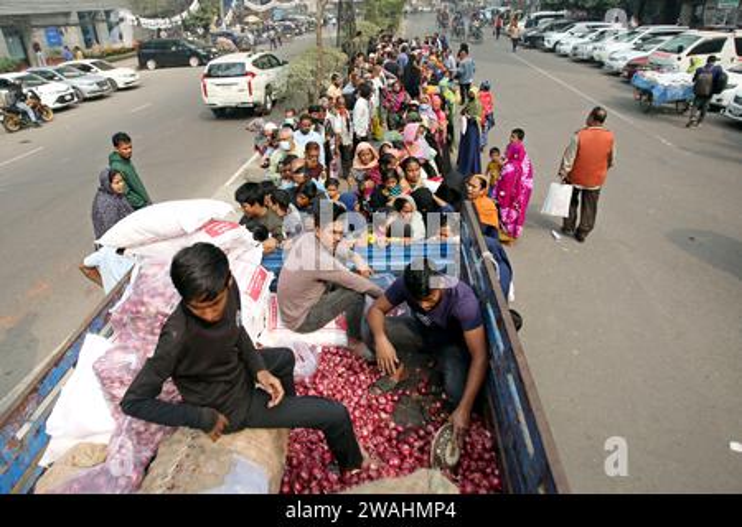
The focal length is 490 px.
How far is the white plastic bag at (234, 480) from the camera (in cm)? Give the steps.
Edges: (201, 493), (269, 493)
True size: about 31.4 cm
Size in the image = 269 - 201 = 68 px
Distance from the camera = focal length * true size / size in the image = 490 * 31.4 / 68 = 226.3 cm
